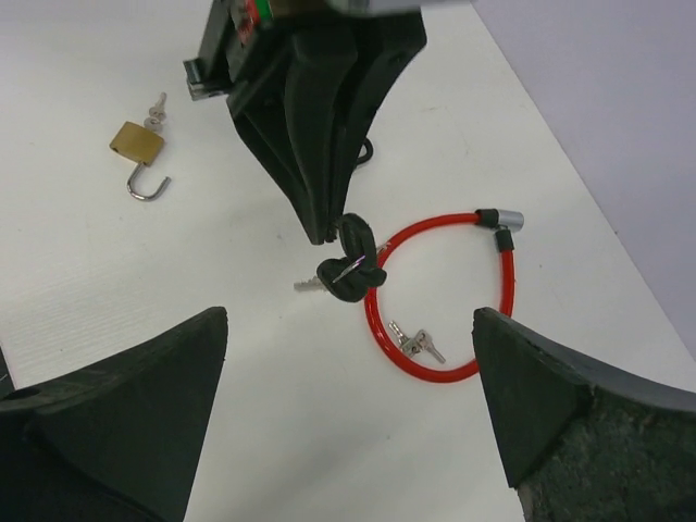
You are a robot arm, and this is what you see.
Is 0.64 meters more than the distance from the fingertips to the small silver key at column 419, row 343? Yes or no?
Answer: yes
